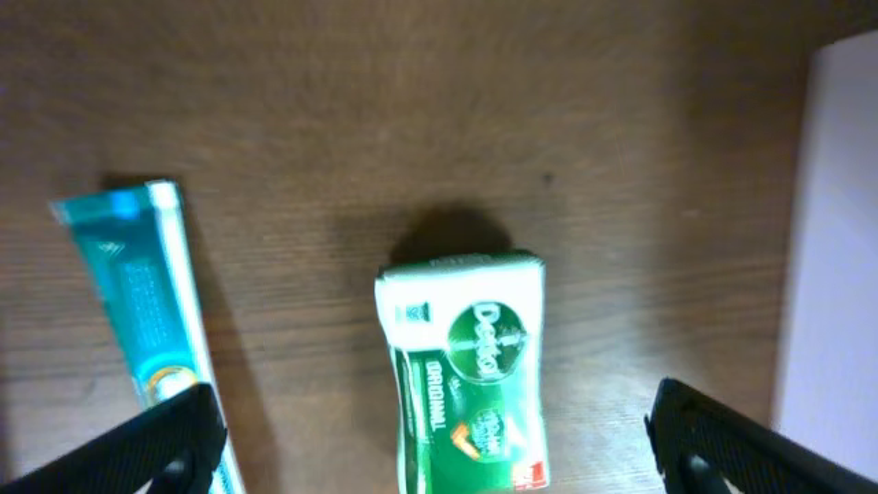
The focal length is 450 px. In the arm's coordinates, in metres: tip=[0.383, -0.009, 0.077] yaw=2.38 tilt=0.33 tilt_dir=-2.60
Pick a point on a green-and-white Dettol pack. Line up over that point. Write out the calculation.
Green-and-white Dettol pack: at (461, 301)
Where the gripper would land: (423, 332)
Offset right in the image: about 0.012 m
Offset up in the image: about 0.010 m
Image right, in the arm's axes = (cos(yaw), sin(yaw)) = (cos(2.38), sin(2.38)) = (-0.724, 0.690)
Image up, in the arm's axes = (-sin(yaw), cos(yaw)) = (-0.690, -0.724)
Move = offset right * image right + offset up * image up = 0.012 * (-0.724, 0.690) + 0.010 * (-0.690, -0.724) = (-0.016, 0.001) m
New position = tip + move = (0.383, -0.009) + (-0.016, 0.001) = (0.367, -0.008) m
Distance to move = sqrt((-0.016)^2 + 0.001^2) = 0.016 m
Already lined up (within 0.02 m)? 0.016 < 0.02, so yes
